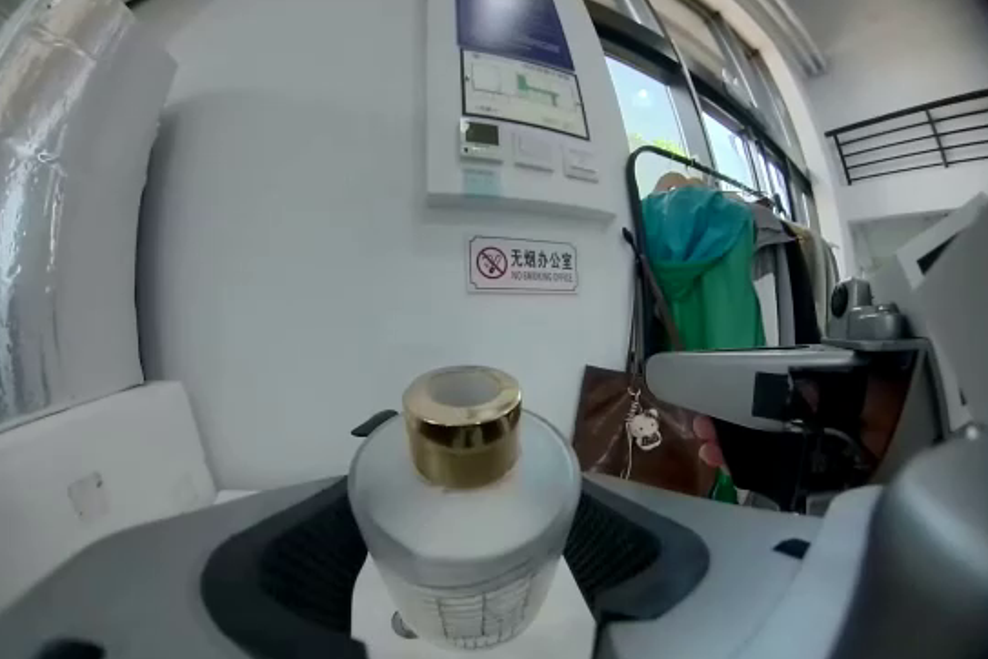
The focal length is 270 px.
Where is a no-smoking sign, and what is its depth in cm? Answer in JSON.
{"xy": [524, 266], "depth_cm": 54.0}
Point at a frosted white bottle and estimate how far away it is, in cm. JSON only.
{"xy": [464, 525], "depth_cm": 7.1}
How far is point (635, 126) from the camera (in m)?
0.872
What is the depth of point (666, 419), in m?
0.466
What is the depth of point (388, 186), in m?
0.469
